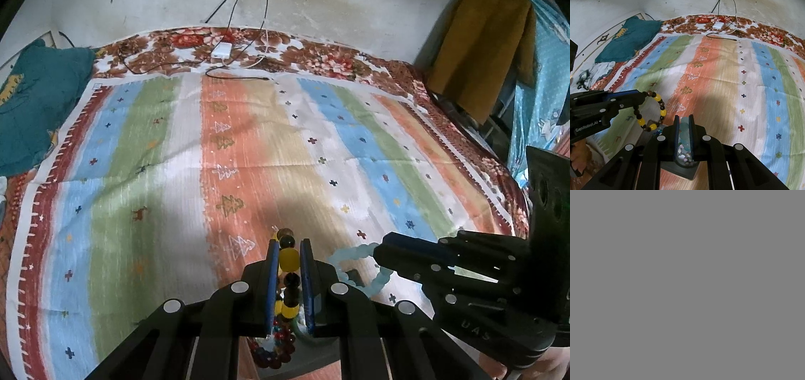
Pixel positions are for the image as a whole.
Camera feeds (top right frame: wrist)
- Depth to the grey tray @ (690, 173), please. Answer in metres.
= 0.192
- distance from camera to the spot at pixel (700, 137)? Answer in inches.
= 3.2
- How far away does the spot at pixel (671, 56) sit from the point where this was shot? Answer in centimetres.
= 49.7
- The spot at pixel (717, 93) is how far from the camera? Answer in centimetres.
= 32.2
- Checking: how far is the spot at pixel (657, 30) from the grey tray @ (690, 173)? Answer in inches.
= 38.4
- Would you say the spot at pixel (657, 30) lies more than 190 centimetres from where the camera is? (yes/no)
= No
